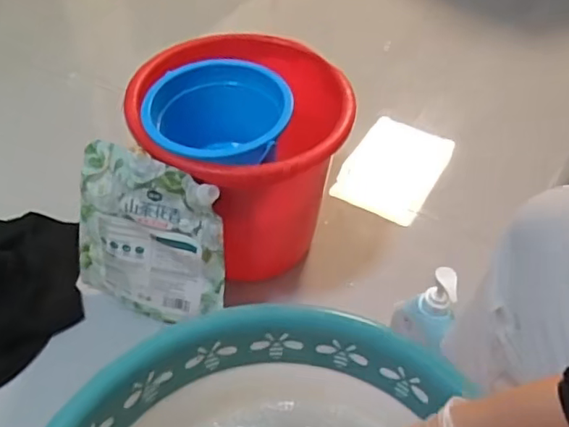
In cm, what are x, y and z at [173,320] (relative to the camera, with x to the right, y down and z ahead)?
(-17.4, 16.7, 90.4)

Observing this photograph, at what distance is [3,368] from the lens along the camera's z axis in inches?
33.38

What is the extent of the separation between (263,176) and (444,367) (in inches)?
14.15

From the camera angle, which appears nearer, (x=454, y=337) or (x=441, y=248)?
(x=454, y=337)

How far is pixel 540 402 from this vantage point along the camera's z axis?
0.377 metres

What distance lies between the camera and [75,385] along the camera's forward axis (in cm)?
84.1

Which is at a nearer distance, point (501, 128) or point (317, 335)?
point (317, 335)

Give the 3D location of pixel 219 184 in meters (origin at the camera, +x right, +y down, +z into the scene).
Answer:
(-0.082, -0.037, 0.733)

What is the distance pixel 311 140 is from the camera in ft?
3.730

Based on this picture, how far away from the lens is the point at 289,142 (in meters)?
1.132

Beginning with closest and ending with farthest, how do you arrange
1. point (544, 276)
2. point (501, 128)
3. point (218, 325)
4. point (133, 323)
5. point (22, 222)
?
1. point (218, 325)
2. point (544, 276)
3. point (133, 323)
4. point (22, 222)
5. point (501, 128)

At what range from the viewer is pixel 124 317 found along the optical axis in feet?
2.980

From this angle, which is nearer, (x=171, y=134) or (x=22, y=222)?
(x=171, y=134)

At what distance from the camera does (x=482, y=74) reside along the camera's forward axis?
1888mm

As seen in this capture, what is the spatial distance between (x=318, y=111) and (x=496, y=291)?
0.612 metres

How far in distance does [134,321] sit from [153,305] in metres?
0.048

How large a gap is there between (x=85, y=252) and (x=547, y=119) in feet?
4.140

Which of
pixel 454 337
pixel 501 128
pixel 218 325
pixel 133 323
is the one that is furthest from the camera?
pixel 501 128

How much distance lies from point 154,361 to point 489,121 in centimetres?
137.3

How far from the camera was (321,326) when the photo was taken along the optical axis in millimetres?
492

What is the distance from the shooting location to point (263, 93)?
866mm

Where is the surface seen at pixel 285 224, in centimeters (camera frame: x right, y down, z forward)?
(0.2, 1.7, 86.8)

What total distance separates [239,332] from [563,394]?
248 mm
